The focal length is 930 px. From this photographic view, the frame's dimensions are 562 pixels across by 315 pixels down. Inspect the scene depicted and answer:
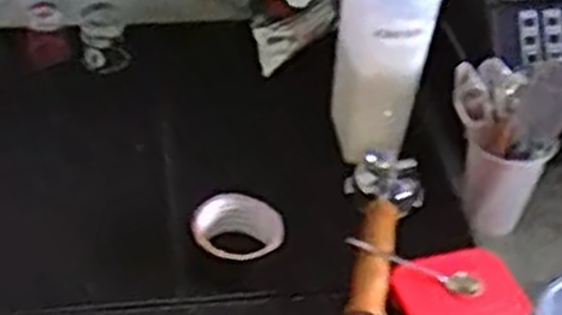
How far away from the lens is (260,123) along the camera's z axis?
1.077 metres

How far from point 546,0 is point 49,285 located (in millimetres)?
549

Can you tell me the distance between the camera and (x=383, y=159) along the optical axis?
3.007ft

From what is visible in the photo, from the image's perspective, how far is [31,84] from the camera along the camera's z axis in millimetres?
1059

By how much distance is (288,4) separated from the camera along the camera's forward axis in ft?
3.567

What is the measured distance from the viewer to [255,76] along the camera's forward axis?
1136mm

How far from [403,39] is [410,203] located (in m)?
0.167

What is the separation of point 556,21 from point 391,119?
19.1 cm

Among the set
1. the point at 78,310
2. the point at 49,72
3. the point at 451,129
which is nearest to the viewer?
the point at 78,310

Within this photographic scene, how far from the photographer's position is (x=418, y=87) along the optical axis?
94.4cm

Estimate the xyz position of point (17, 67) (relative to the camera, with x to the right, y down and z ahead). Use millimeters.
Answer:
(-299, -102, 1067)

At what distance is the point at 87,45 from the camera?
1085 mm

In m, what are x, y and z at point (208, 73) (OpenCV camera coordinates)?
(-0.086, -0.100, 1.117)

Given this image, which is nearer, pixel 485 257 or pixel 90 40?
pixel 485 257

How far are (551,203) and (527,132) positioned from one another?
213mm

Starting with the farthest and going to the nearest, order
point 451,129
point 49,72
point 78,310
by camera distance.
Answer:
point 49,72, point 451,129, point 78,310

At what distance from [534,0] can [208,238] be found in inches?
15.50

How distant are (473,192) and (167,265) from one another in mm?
321

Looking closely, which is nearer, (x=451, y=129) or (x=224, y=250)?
(x=224, y=250)

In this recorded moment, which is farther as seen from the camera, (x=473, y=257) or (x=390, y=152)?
(x=390, y=152)

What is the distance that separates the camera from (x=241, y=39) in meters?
1.124

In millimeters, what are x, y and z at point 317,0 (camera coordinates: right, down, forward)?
(42, -183, 1088)

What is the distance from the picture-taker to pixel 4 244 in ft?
2.884
